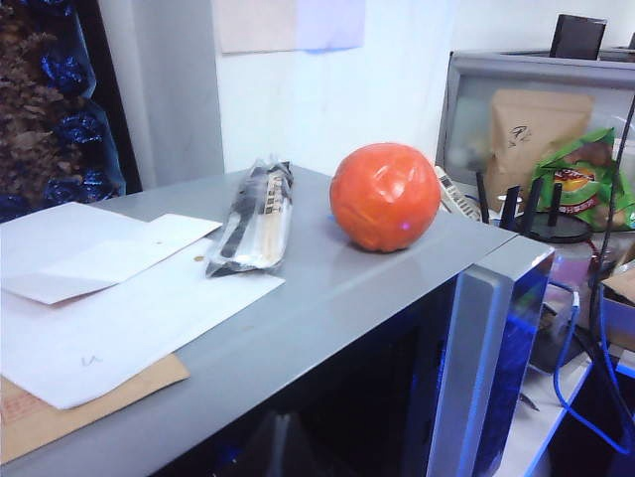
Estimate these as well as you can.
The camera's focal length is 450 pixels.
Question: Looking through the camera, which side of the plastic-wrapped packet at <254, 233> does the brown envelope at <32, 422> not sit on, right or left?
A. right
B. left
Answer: A. right

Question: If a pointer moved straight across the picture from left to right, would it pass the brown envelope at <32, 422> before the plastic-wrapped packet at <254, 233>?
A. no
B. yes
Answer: B. yes

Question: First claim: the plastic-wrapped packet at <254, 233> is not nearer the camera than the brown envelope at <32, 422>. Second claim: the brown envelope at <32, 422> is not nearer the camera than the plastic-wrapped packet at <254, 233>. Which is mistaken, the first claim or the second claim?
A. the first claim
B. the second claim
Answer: B. the second claim

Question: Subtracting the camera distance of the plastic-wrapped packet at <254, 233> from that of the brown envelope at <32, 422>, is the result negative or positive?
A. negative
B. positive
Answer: A. negative

